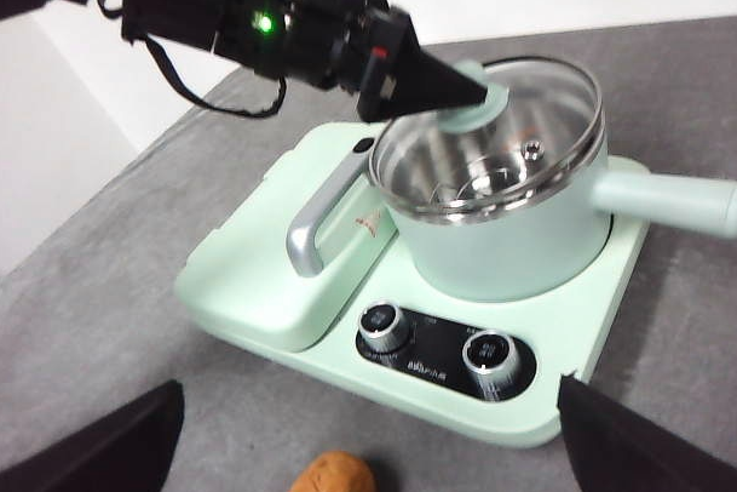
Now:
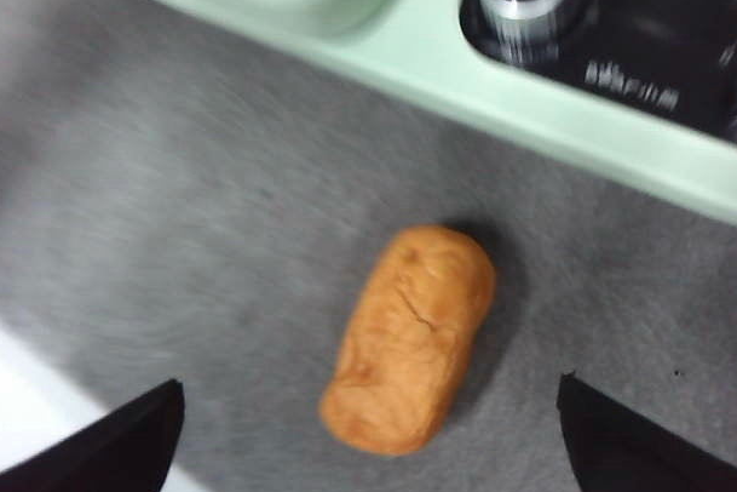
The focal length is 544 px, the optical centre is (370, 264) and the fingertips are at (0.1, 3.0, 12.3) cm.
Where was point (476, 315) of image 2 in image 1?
out of view
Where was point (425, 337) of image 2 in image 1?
out of view
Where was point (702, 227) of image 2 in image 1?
[492, 457]
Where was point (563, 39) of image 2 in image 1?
[399, 350]
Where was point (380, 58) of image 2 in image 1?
[321, 362]
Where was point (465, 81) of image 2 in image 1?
[357, 370]
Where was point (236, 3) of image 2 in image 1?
[253, 333]
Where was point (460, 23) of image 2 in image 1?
[355, 344]
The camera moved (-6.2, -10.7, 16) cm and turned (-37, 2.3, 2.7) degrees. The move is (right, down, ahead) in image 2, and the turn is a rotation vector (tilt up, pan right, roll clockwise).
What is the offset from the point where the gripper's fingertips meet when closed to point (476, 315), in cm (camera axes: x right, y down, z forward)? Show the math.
In image 1: out of view, so can't triangulate
Estimated depth ≈ 20.2 cm
Right of the camera = (x - centre x) * depth / focal length = (476 - 370) * 20.2 / 544 = 3.9 cm
Down from the camera = (y - centre y) * depth / focal length = (315 - 264) * 20.2 / 544 = 1.9 cm
From the fingertips = (right, down, depth) - fingertips = (3.9, 1.9, 20.2) - (0.1, 3.0, 12.3) = (3.8, -1.1, 7.9) cm
Would the fingertips close on that exact spot? no
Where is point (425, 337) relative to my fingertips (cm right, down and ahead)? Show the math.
In image 1: out of view, so can't triangulate
Estimated depth ≈ 19.6 cm
Right of the camera = (x - centre x) * depth / focal length = (425 - 370) * 19.6 / 544 = 2.0 cm
Down from the camera = (y - centre y) * depth / focal length = (337 - 264) * 19.6 / 544 = 2.6 cm
From the fingertips = (right, down, depth) - fingertips = (2.0, 2.6, 19.6) - (0.1, 3.0, 12.3) = (1.9, -0.4, 7.3) cm
Would the fingertips close on that exact spot? no
